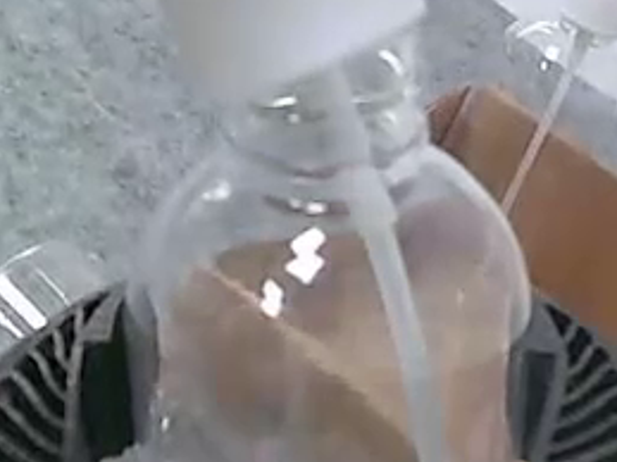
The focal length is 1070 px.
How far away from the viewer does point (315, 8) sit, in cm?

9.1 centimeters

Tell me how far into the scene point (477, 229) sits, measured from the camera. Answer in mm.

114 millimeters

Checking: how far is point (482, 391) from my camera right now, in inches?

4.5 inches

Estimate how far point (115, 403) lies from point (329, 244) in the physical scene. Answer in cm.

3.2 centimeters

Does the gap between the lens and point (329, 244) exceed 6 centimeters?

Yes

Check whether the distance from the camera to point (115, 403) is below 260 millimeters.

Yes

